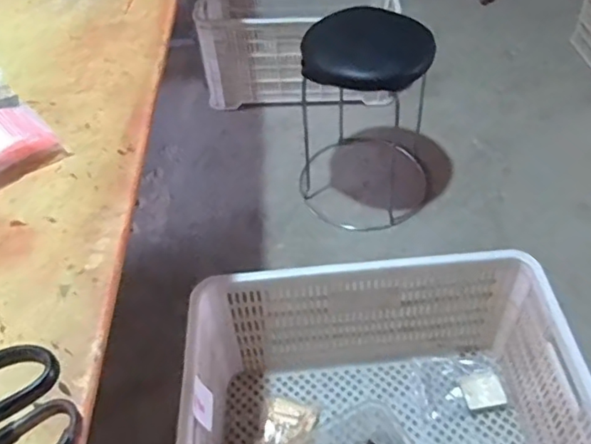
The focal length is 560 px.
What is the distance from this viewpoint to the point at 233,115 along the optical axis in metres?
1.799

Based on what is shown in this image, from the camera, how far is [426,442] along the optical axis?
1110mm

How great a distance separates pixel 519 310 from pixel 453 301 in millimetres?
121

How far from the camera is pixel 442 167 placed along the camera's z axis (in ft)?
5.267

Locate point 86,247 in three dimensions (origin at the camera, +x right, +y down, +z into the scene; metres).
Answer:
(-0.185, 0.020, 0.520)

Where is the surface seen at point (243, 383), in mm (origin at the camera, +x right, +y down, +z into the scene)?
(-104, 327, 1220)

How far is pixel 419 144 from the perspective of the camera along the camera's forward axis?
165.5 centimetres

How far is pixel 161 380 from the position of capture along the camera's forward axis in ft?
3.930

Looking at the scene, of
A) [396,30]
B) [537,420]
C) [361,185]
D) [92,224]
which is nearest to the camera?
[92,224]

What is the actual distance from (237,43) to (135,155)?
1.201m

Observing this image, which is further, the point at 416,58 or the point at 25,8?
the point at 416,58

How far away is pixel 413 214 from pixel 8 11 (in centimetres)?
103.3

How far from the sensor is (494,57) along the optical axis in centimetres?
194.9

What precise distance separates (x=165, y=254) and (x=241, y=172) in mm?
397

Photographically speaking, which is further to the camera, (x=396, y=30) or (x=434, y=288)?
(x=396, y=30)

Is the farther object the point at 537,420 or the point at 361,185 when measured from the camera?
the point at 361,185

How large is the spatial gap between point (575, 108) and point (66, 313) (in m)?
1.765

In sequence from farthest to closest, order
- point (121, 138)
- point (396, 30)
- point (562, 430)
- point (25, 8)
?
point (396, 30), point (562, 430), point (25, 8), point (121, 138)

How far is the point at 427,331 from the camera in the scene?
1173mm

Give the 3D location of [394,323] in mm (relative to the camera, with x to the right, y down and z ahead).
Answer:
(202, 198, 1143)

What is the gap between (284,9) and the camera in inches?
80.10

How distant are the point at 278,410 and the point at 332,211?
580mm

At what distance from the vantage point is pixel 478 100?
5.883 ft
